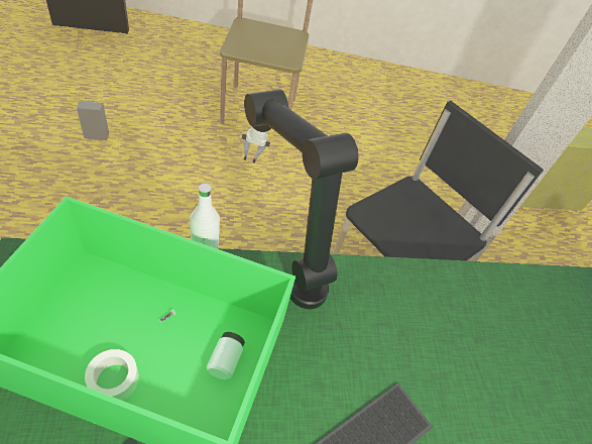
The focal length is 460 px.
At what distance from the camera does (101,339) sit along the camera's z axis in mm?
1151

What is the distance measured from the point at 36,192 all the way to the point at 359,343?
178.8 centimetres

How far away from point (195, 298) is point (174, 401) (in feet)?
0.910

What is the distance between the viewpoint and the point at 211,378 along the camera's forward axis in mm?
1130

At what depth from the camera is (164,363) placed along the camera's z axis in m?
1.136

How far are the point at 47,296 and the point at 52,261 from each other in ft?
0.326

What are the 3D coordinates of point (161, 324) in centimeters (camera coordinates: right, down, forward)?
(-34.7, 26.5, 120.0)

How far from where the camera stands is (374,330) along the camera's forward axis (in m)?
1.287

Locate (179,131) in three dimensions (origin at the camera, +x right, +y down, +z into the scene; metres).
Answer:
(-0.670, -0.516, 2.662)

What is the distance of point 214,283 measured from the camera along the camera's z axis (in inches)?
47.71

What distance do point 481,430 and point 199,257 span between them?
2.701ft

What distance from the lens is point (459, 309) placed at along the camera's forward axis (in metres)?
1.375

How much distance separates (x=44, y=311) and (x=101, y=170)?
1.358 meters

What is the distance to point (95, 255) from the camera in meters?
1.300

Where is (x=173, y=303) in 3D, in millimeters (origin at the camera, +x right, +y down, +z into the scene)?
(-327, 218, 1244)

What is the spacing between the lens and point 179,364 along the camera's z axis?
1.140 meters

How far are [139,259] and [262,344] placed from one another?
398 mm

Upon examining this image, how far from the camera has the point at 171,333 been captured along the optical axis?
3.900 feet

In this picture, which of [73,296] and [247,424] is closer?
[247,424]
